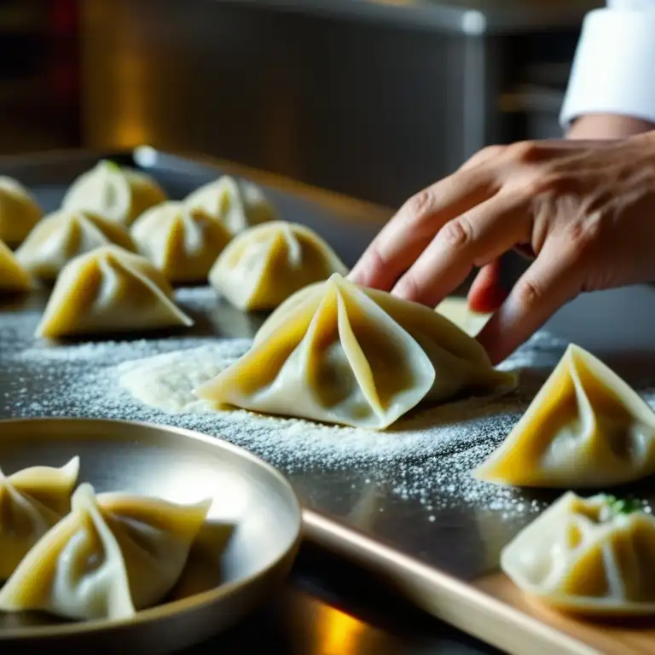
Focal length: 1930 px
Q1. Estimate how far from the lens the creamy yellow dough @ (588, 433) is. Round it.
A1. about 72 centimeters

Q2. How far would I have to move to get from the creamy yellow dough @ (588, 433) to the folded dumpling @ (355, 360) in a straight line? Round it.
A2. about 12 centimeters

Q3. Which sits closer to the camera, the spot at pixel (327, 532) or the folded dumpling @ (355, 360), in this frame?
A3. the spot at pixel (327, 532)

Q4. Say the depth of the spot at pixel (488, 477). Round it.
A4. about 71 centimeters

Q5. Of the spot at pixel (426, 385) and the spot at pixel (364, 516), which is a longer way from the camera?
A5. the spot at pixel (426, 385)

